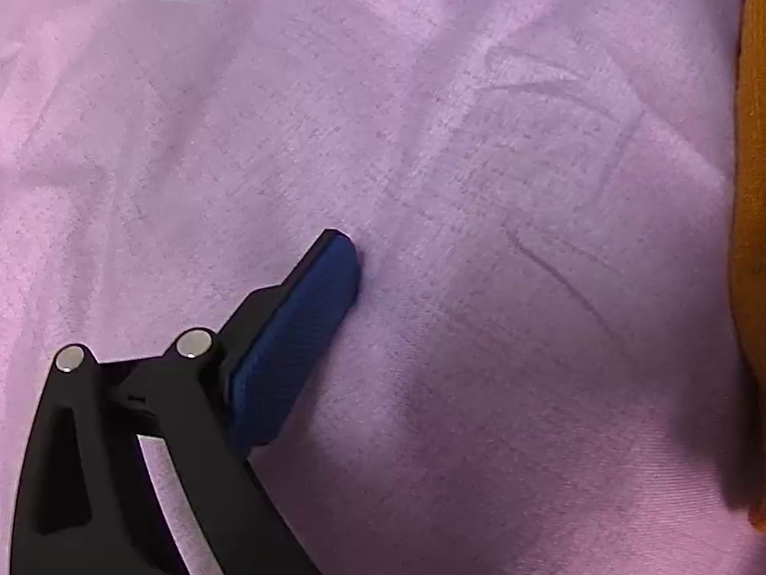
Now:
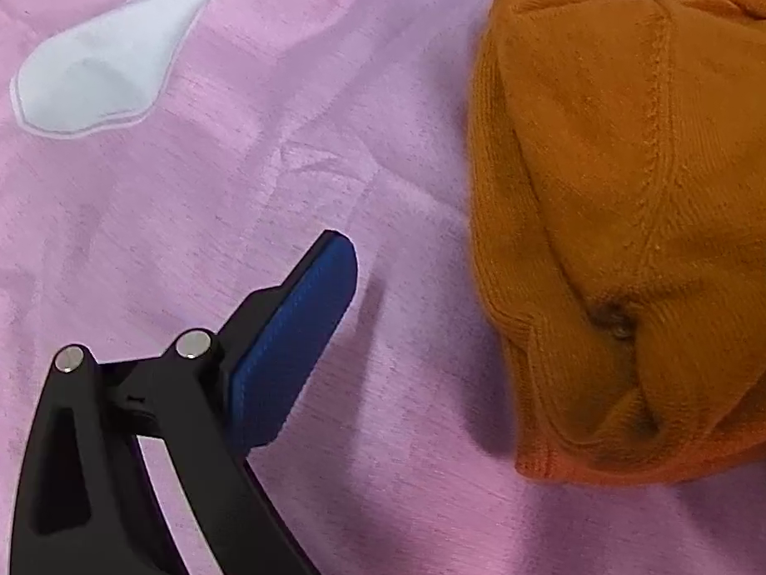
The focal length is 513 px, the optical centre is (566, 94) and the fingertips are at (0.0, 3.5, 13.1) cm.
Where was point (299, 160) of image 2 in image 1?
[517, 74]
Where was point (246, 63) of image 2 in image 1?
out of view
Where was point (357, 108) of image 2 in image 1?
[602, 12]
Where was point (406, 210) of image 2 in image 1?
[674, 173]
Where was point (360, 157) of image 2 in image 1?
[610, 84]
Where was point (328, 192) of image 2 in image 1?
[565, 129]
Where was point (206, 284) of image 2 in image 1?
[357, 230]
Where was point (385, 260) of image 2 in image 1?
[644, 237]
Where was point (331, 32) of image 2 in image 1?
out of view
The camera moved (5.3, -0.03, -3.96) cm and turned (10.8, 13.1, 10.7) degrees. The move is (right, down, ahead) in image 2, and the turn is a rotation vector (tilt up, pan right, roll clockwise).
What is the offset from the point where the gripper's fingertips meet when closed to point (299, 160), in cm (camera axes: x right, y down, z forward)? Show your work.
Same point in image 1: (517, 74)
Lens distortion: too large to triangulate
Estimated depth ≈ 16.0 cm
Right of the camera ≈ -9.3 cm
Down from the camera ≈ 2.3 cm
Offset = (right, down, depth) - fingertips = (-9.3, 2.3, 16.0) - (0.0, 3.5, 13.1) = (-9.3, -1.2, 2.9) cm
Would the fingertips close on that exact spot? no
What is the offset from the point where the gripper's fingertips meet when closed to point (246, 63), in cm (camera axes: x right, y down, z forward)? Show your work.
Same point in image 1: out of view, so can't triangulate
Estimated depth ≈ 20.1 cm
Right of the camera ≈ -14.6 cm
Down from the camera ≈ -1.4 cm
Offset = (right, down, depth) - fingertips = (-14.6, -1.4, 20.1) - (0.0, 3.5, 13.1) = (-14.6, -4.9, 7.0) cm
Would the fingertips close on that exact spot? no
